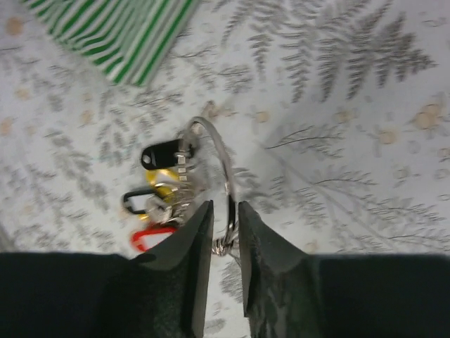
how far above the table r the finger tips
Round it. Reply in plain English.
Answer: To bring its tips level with the table, the hand must descend 7 centimeters.
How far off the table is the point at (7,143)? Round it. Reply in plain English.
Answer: The point at (7,143) is 0 centimeters above the table.
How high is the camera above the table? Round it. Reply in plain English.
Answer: The camera is 21 centimeters above the table.
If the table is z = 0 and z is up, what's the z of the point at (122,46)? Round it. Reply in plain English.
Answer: Relative to the table, the height of the point at (122,46) is 2 centimeters.
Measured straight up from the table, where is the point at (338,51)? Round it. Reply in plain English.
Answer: Relative to the table, the height of the point at (338,51) is 0 centimeters.
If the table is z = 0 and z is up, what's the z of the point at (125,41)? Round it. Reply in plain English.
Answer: Measured up from the table, the point at (125,41) is at 2 centimeters.
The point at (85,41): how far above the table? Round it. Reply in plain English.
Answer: Relative to the table, the height of the point at (85,41) is 3 centimeters.
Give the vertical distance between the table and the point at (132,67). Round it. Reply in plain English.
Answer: Measured up from the table, the point at (132,67) is at 2 centimeters.
